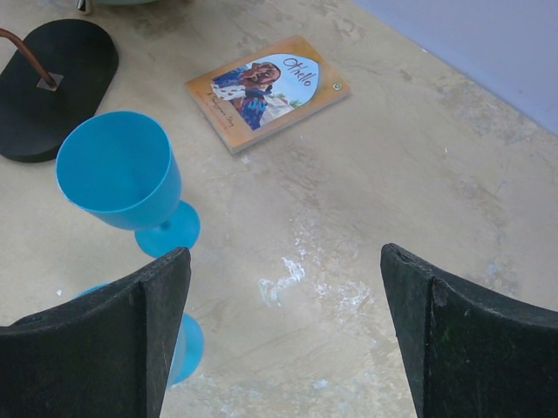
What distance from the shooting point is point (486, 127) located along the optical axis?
1.660 feet

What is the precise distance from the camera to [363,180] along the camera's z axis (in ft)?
1.482

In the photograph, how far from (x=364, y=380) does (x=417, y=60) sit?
0.474m

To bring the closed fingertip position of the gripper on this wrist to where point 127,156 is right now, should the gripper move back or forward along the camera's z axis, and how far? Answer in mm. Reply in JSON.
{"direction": "forward", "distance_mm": 152}

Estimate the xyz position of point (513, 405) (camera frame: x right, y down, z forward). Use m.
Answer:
(0.045, 0.038, 0.066)

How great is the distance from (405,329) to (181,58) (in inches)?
19.49

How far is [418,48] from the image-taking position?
21.58 inches

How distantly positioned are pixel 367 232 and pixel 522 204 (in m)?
0.231

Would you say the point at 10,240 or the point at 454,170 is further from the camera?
the point at 454,170

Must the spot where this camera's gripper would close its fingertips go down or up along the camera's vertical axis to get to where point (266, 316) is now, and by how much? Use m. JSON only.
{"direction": "down", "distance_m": 0.099}

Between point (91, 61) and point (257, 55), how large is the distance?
0.225 m

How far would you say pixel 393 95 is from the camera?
50.8cm

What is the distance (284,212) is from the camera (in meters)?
0.425

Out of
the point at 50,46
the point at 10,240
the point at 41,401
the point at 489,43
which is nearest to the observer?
the point at 41,401

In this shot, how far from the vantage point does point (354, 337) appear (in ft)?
1.253

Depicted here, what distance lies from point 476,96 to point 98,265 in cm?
57.8

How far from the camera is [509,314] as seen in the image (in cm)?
7.0

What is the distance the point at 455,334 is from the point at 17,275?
0.439 m

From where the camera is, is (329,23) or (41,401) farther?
(329,23)

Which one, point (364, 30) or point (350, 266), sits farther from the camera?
point (364, 30)

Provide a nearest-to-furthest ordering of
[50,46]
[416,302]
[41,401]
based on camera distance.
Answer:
[41,401] → [416,302] → [50,46]

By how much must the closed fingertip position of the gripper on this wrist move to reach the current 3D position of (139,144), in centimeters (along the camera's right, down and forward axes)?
(-12.3, -7.5, 14.2)

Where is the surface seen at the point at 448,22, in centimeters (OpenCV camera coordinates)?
(25.0, -29.3, 51.6)

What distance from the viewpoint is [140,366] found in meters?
0.099

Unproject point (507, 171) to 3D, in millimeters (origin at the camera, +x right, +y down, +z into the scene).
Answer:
(317, -59, 482)

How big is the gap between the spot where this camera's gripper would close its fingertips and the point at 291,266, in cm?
25.8

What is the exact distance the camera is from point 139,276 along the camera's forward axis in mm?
107
